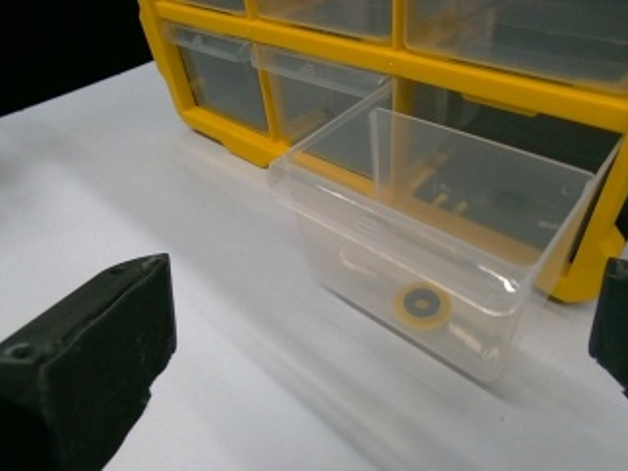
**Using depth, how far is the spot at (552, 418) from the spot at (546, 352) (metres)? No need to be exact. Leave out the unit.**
0.04

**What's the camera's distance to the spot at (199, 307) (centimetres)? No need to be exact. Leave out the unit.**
27

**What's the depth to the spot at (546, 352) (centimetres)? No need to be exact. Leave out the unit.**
22

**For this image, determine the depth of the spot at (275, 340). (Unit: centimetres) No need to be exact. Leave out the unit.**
24

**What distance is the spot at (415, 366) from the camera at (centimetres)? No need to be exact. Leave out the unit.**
22

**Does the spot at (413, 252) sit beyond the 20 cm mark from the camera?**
No.

